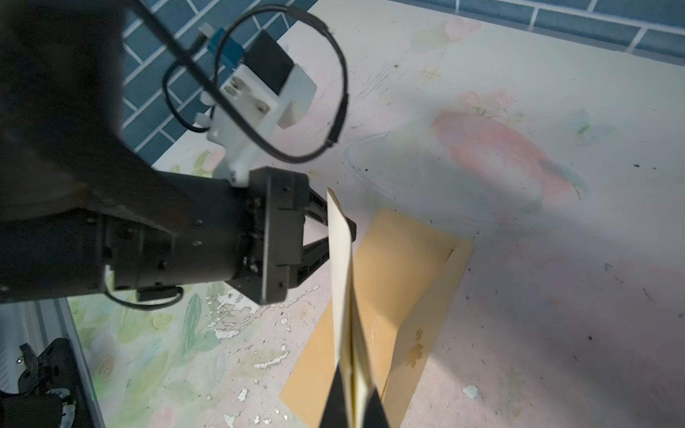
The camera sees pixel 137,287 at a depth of 11.9 centimeters.
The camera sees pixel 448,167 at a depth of 30.6 centimeters.
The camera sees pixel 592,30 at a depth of 34.3 centimeters.
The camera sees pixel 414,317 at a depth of 24.9 centimeters.
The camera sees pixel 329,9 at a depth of 52.4 centimeters.
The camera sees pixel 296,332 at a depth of 27.7 centimeters.
